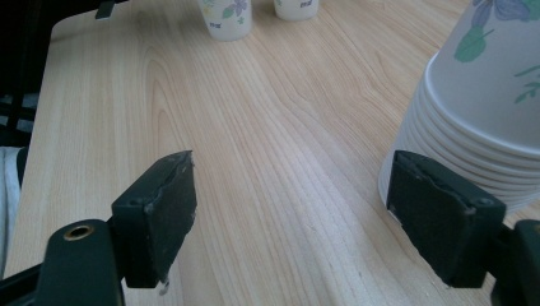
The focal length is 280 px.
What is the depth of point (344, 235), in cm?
18.2
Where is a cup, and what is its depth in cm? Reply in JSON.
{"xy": [226, 13], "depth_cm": 29.8}
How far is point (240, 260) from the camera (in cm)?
17.9
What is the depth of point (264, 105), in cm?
25.8
